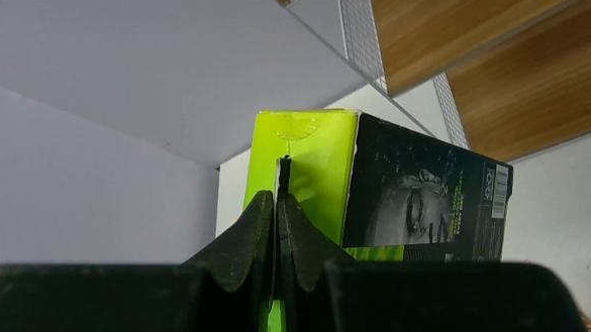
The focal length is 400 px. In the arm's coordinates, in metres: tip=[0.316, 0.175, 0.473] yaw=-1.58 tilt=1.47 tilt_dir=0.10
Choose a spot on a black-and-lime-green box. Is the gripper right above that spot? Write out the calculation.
Black-and-lime-green box: at (395, 194)
Going straight down, the gripper lands at: (500, 284)
Gap right in the image ≈ 0.026 m, ignoring height (the point only appears left of the landing spot because of the viewpoint)
Gap up in the image ≈ 0.007 m
Image right, in the arm's axes = (cos(yaw), sin(yaw)) = (cos(-1.58), sin(-1.58)) = (-0.009, -1.000)
Image up, in the arm's axes = (-sin(yaw), cos(yaw)) = (1.000, -0.009)
Move = gap right × image right + gap up × image up = 0.026 × (-0.009, -1.000) + 0.007 × (1.000, -0.009) = (0.007, -0.026) m
New position = tip + move = (0.316, 0.175) + (0.007, -0.026) = (0.323, 0.149) m
Distance to move = √(0.007² + (-0.026)²) = 0.027 m
Lined up (within 0.02 m)? 0.027 ≥ 0.02, so no
